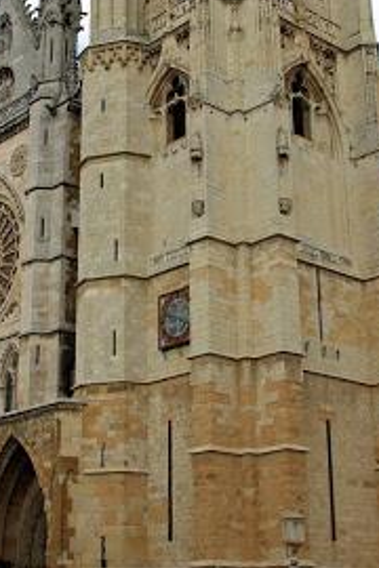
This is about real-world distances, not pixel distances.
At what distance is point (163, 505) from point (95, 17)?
1485cm

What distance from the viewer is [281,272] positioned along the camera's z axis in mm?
27556

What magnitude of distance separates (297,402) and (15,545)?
10.1 m

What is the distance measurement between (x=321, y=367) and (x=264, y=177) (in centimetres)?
510

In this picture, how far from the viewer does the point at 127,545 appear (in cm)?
2811

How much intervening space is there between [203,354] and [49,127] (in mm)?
11141

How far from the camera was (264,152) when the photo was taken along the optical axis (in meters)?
28.7

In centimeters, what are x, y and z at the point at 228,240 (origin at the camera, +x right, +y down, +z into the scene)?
(100, -113, 2858)

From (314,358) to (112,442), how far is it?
5.64 meters

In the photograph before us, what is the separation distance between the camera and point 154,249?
30803 mm

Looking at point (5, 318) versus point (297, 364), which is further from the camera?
point (5, 318)

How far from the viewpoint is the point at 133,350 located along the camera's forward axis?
97.8 ft

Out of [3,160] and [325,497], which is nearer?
[325,497]

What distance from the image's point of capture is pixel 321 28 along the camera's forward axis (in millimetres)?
33346

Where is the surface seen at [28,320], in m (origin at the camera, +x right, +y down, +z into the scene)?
(-4.77, 1.09, 32.62)

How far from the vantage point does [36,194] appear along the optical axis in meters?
33.7

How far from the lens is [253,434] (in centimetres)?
2697

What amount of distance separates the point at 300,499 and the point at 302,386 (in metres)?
2.80

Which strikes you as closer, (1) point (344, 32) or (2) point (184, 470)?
(2) point (184, 470)

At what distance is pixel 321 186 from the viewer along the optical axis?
31386 mm

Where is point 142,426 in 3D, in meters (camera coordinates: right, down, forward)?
(-1.26, 3.69, 29.30)
